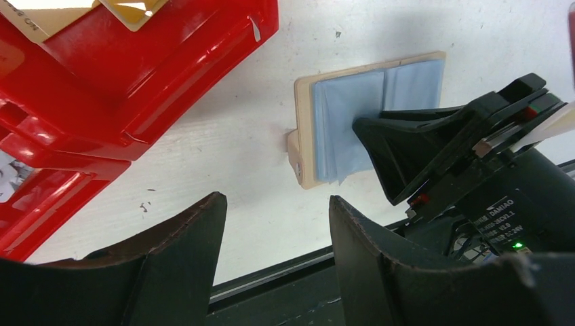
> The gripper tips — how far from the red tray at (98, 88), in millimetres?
128 mm
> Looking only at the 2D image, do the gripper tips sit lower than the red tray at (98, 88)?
yes
